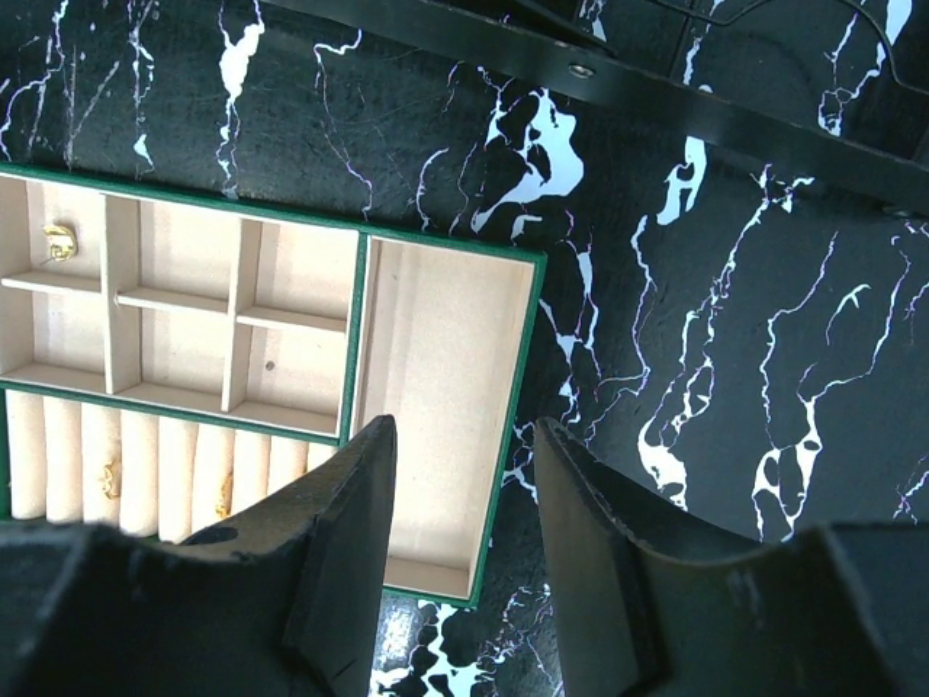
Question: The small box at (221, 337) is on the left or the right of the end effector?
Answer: left

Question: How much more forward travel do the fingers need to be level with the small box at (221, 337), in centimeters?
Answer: 7.9

